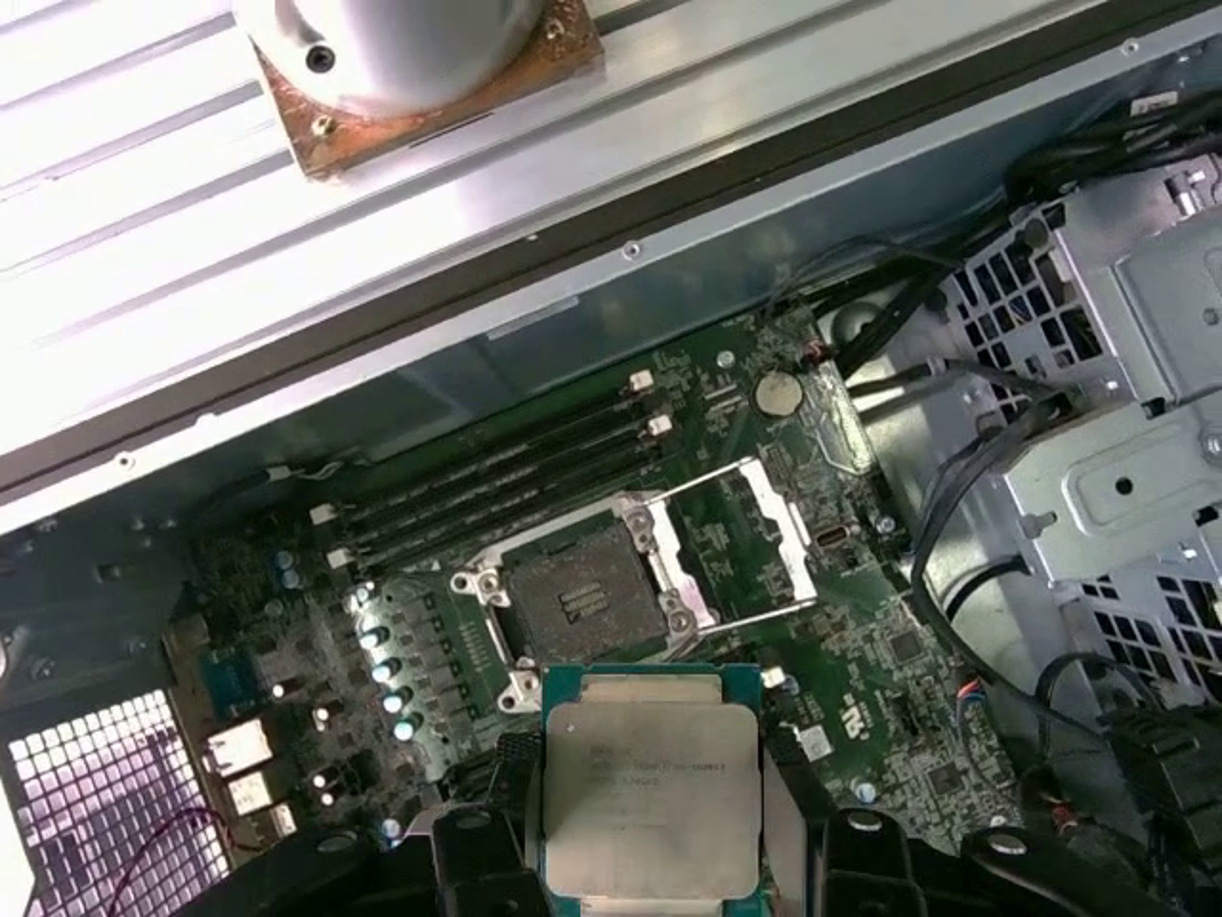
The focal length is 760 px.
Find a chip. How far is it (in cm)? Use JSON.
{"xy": [583, 600], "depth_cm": 32.9}
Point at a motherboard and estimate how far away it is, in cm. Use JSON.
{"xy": [684, 505], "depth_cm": 33.4}
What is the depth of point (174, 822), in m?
0.27
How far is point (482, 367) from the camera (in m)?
0.26
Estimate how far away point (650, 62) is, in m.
0.37
